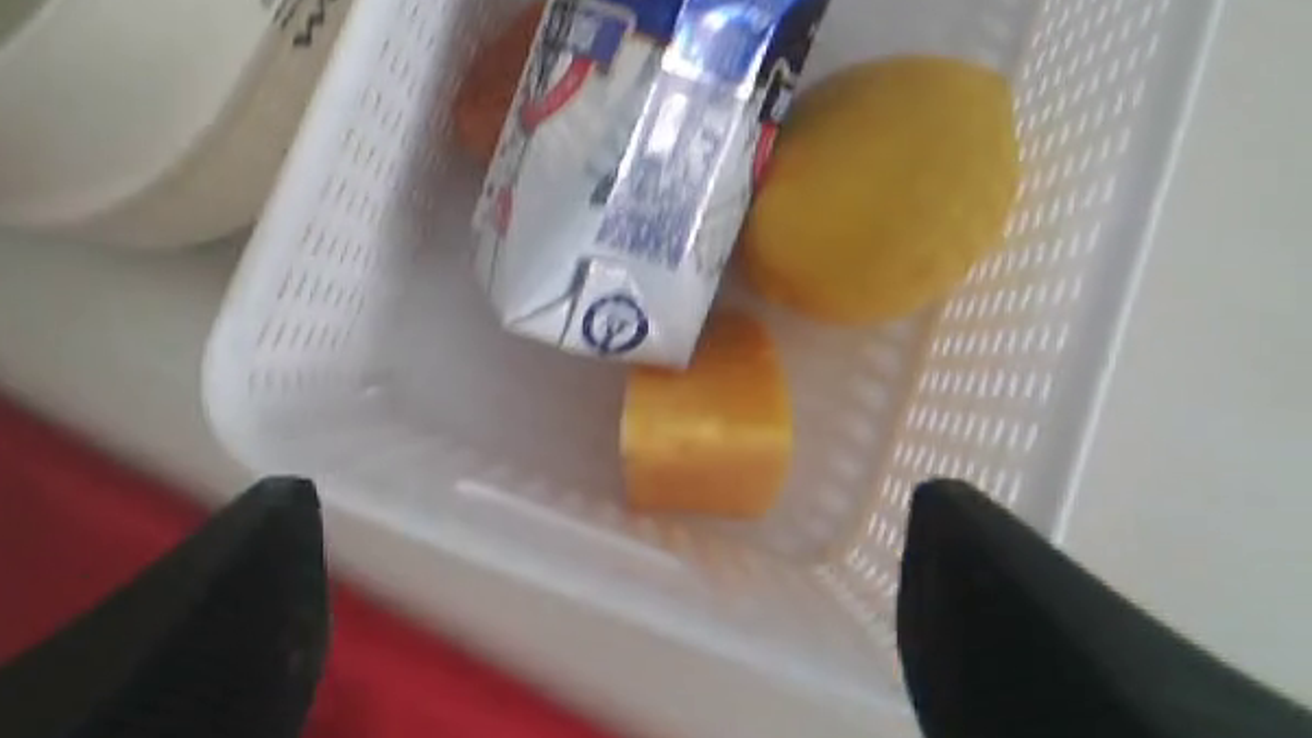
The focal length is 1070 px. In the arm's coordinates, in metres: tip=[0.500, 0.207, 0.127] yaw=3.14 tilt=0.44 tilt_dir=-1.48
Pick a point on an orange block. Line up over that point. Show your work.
Orange block: pixel (704, 418)
Where the gripper would land: (627, 463)
Gap right in the picture ≈ 0.015 m
Gap up in the picture ≈ 0.010 m
Picture right, in the arm's axes = (cos(yaw), sin(yaw)) = (cos(3.14), sin(3.14)) = (-1.000, 0.002)
Picture up, in the arm's axes = (-sin(yaw), cos(yaw)) = (-0.002, -1.000)
Move = gap right * picture right + gap up * picture up = 0.015 * (-1.000, 0.002) + 0.010 * (-0.002, -1.000) = (-0.015, -0.010) m
Goal = tip + move = (0.500, 0.207) + (-0.015, -0.010) = (0.485, 0.197) m
Distance to move = sqrt((-0.015)^2 + (-0.010)^2) = 0.018 m
Already lined up (within 0.02 m)? 0.018 < 0.02, so yes
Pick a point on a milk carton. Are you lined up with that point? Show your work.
Milk carton: pixel (660, 103)
Where the gripper would land: (627, 463)
Gap right in the picture ≈ 0.005 m
Gap up in the picture ≈ 0.071 m
Picture right, in the arm's axes = (cos(yaw), sin(yaw)) = (cos(3.14), sin(3.14)) = (-1.000, 0.002)
Picture up, in the arm's axes = (-sin(yaw), cos(yaw)) = (-0.002, -1.000)
Move = gap right * picture right + gap up * picture up = 0.005 * (-1.000, 0.002) + 0.071 * (-0.002, -1.000) = (-0.005, -0.071) m
Goal = tip + move = (0.500, 0.207) + (-0.005, -0.071) = (0.495, 0.136) m
Distance to move = sqrt((-0.005)^2 + (-0.071)^2) = 0.071 m
Lined up (within 0.02 m)? 0.071 >= 0.02, so no
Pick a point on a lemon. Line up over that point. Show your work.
Lemon: pixel (880, 188)
Where the gripper would land: (627, 463)
Gap right in the picture ≈ 0.052 m
Gap up in the picture ≈ 0.057 m
Picture right, in the arm's axes = (cos(yaw), sin(yaw)) = (cos(3.14), sin(3.14)) = (-1.000, 0.002)
Picture up, in the arm's axes = (-sin(yaw), cos(yaw)) = (-0.002, -1.000)
Move = gap right * picture right + gap up * picture up = 0.052 * (-1.000, 0.002) + 0.057 * (-0.002, -1.000) = (-0.052, -0.057) m
Goal = tip + move = (0.500, 0.207) + (-0.052, -0.057) = (0.448, 0.150) m
Distance to move = sqrt((-0.052)^2 + (-0.057)^2) = 0.077 m
Already lined up (within 0.02 m)? 0.077 >= 0.02, so no
